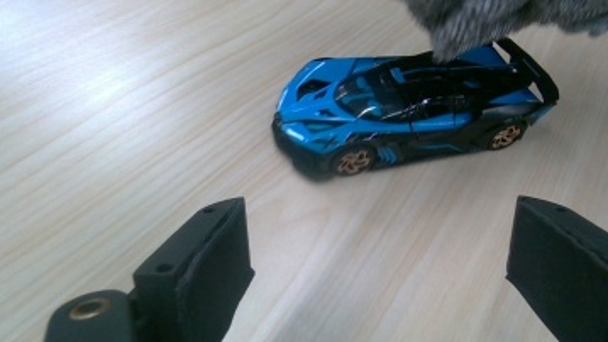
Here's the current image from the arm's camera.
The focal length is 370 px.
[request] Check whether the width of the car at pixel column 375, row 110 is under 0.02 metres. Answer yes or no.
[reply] No
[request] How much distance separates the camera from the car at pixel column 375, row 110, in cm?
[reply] 18.3 centimetres
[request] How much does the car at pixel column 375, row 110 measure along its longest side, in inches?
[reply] 6.0 inches
